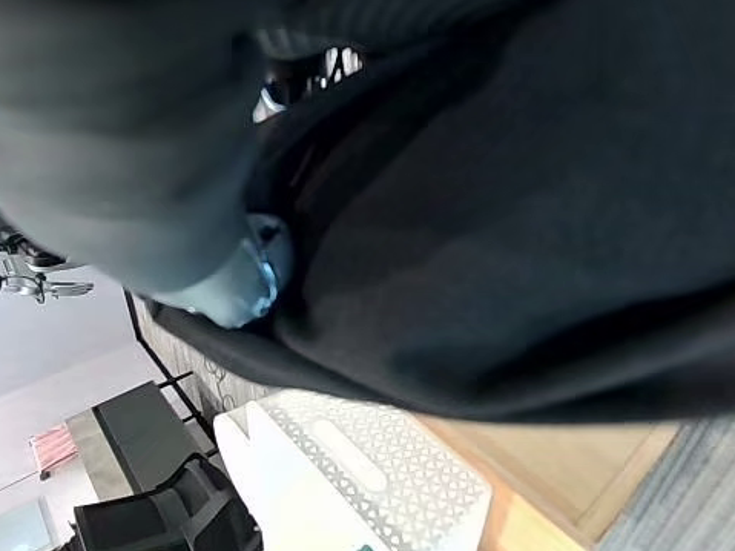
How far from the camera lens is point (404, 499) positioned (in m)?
0.473

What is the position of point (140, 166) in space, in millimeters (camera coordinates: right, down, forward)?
(-29, -14, 59)

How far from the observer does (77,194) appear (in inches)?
2.36

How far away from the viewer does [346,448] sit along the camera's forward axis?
1.674 feet

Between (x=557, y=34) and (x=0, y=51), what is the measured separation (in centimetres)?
9.1

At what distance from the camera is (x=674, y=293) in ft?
0.328

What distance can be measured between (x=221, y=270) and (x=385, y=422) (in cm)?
49.9

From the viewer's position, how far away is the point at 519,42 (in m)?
0.097

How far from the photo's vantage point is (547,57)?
0.317 feet

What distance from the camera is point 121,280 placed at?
3.10 inches

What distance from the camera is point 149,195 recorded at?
2.48 inches

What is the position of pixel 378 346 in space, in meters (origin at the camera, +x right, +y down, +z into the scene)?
(0.002, 0.015, 0.104)

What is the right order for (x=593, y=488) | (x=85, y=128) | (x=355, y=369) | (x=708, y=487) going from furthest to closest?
(x=708, y=487)
(x=593, y=488)
(x=355, y=369)
(x=85, y=128)

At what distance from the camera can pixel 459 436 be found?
54.1 centimetres

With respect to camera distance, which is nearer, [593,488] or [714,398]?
[714,398]

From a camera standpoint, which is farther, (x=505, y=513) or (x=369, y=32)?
(x=505, y=513)

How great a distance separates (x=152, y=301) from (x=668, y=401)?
106 mm

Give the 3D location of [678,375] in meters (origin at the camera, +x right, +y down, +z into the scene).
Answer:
(0.059, 0.019, 0.102)

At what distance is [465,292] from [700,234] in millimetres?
42

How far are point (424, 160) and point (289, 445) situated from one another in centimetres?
46.4

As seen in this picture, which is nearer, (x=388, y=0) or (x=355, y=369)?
(x=388, y=0)

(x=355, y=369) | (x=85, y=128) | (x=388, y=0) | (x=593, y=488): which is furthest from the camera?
(x=593, y=488)

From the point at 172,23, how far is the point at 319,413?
528 mm
